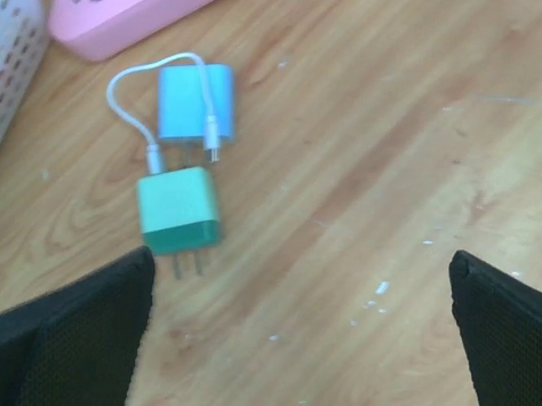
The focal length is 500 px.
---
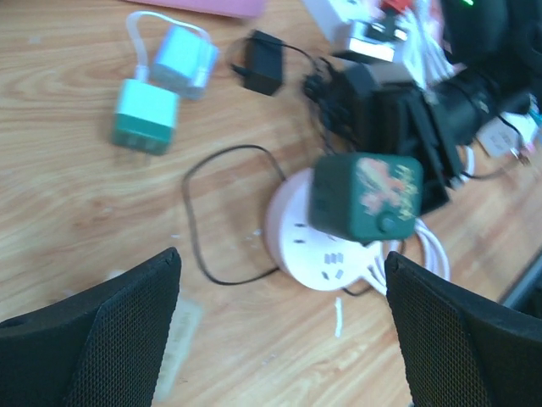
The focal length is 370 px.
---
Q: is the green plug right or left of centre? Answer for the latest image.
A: right
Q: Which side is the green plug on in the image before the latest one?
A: left
